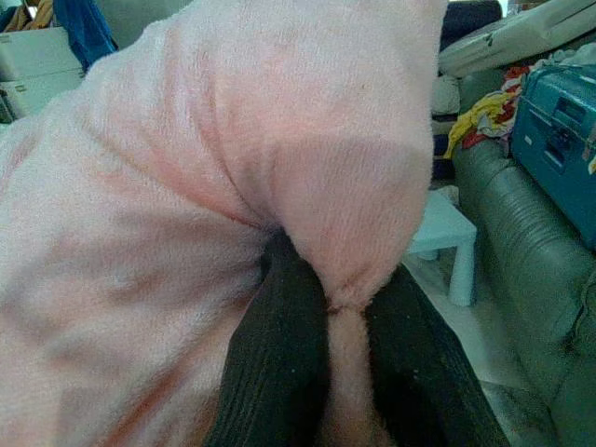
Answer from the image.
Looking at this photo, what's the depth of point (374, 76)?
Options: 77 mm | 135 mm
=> 77 mm
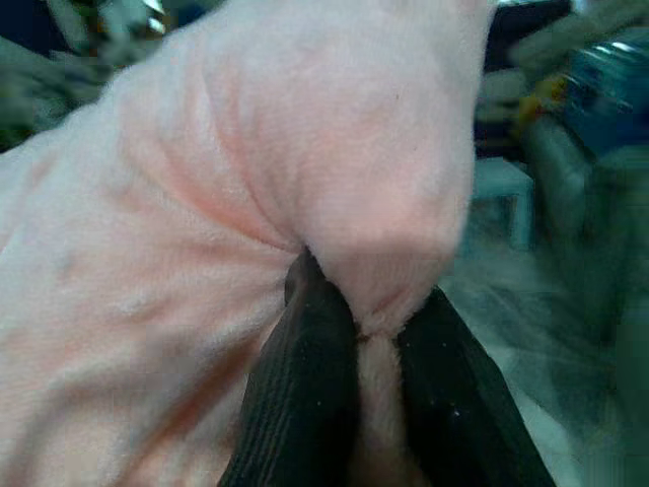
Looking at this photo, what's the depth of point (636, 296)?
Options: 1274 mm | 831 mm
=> 831 mm
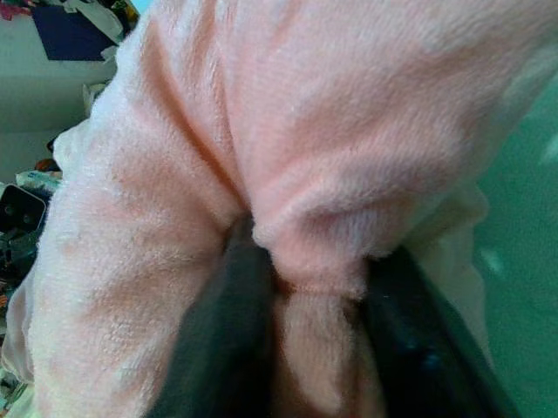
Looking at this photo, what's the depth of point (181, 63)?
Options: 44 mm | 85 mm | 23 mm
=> 85 mm
